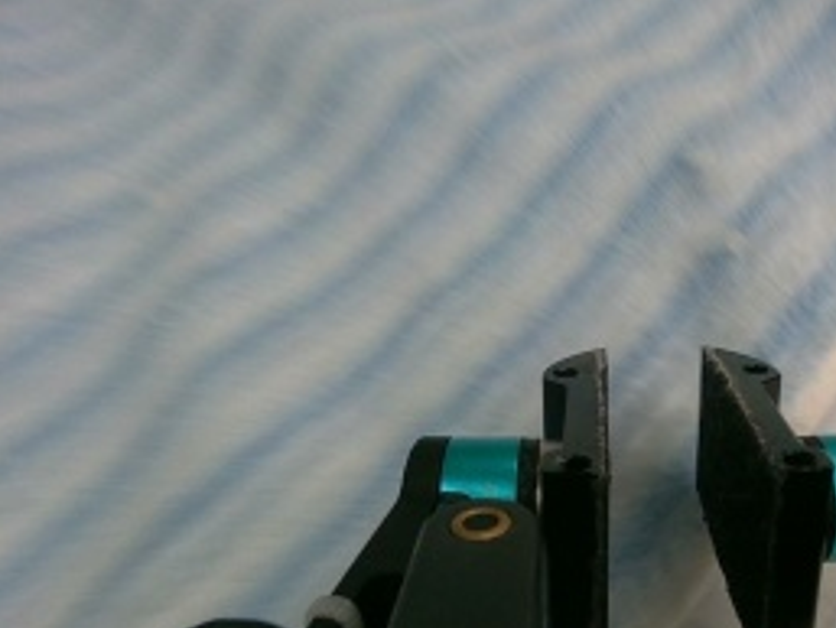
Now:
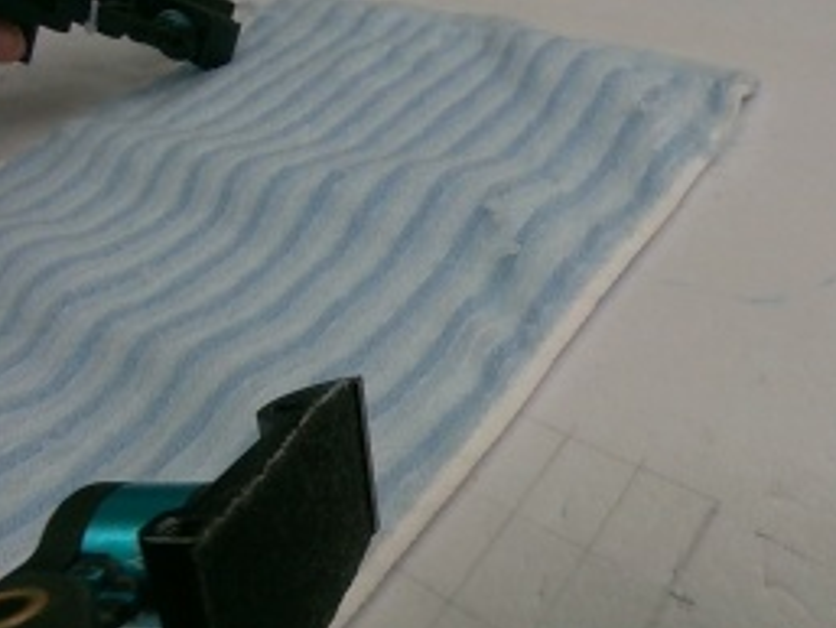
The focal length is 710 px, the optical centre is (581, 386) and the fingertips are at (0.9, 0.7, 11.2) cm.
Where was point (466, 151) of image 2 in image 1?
[644, 46]
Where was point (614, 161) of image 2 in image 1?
out of view
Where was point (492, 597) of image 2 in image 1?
out of view
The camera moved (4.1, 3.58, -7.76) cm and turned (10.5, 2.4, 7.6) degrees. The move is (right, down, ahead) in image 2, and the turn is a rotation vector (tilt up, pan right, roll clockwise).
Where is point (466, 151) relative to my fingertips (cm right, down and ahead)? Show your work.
In image 1: (644, 46)
Lens distortion: small
Without the rotation = (644, 46) rotated by (-10.5, -2.4, -7.6) degrees = (577, 192)
Shift in x = 577 - 466 = 111 px
Pixels from centre = 577 - 581 = -4 px
Depth = (focal length · move right - pixels from centre · move ahead) / shift = (710 · 4.1 - (-4) · (-7.76)) / 111 = (2911 - 31.04) / 111 = 2879.96 / 111 = 25.9 cm
Right of the camera = (x - centre x) · depth / focal length = (466 - 581) · 25.9 / 710 = -4.2 cm
Down from the camera = (y - centre y) · depth / focal length = (151 - 386) · 25.9 / 710 = -8.6 cm
From the fingertips = (right, down, depth) - fingertips = (-4.2, -8.6, 25.9) - (0.9, 0.7, 11.2) = (-5.1, -9.3, 14.7) cm
Is that point where the fingertips would close? no
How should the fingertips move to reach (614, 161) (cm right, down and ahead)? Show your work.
In image 1: out of view, so can't triangulate
Depth by eye ≈ 24.4 cm
Right of the camera = (x - centre x) · depth / focal length = (614 - 581) · 24.4 / 710 = 1.1 cm
Down from the camera = (y - centre y) · depth / focal length = (161 - 386) · 24.4 / 710 = -7.7 cm
From the fingertips = (right, down, depth) - fingertips = (1.1, -7.7, 24.4) - (0.9, 0.7, 11.2) = (0.2, -8.4, 13.2) cm
Is that point where the fingertips would close? no
